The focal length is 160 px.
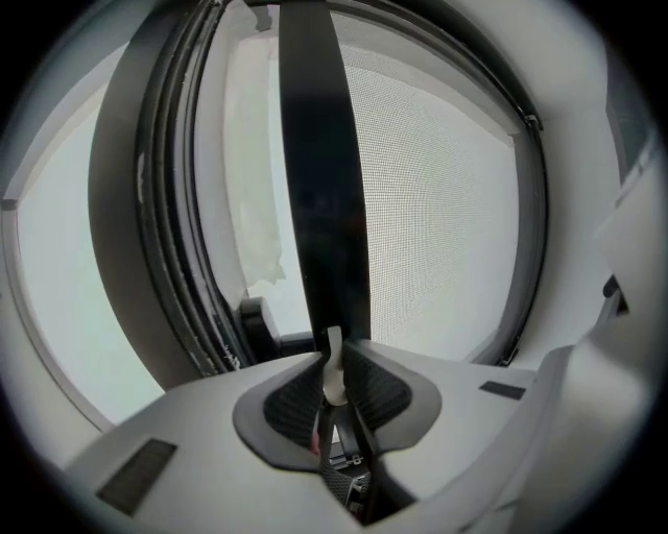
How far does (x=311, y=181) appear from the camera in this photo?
0.270 feet

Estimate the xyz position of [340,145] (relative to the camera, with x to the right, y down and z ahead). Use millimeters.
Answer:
(4, -70, 78)

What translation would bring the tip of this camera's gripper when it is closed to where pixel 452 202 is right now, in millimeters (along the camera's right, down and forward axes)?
(240, -187, 162)

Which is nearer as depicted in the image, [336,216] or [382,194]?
[336,216]

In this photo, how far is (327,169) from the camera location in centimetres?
8.1

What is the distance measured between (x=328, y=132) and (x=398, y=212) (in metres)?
0.200

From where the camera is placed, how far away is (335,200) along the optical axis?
8.7cm

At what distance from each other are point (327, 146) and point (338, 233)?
2.03 inches

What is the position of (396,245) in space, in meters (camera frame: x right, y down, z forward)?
(0.105, -0.035, 0.256)

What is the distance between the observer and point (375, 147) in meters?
0.210

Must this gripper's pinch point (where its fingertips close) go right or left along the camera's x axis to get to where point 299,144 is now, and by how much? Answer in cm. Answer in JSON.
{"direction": "left", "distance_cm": 2.8}

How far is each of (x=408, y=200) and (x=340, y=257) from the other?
21.6 cm

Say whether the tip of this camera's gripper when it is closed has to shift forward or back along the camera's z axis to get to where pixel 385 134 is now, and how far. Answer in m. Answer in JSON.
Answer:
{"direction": "forward", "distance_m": 0.100}

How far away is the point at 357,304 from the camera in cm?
10.2

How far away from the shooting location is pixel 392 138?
21.0cm

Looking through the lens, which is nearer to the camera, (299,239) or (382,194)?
(299,239)

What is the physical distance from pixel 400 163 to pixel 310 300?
25.8 centimetres

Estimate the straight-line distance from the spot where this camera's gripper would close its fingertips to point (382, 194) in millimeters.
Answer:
220

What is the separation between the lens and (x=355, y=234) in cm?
9.4

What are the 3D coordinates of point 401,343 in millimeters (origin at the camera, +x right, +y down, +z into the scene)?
(163, 189, 344)

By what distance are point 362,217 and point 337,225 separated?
0.016m

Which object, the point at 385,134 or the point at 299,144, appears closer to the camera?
the point at 299,144

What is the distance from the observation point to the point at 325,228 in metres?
0.091

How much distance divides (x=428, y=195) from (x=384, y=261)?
0.147 m

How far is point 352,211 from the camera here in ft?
0.297
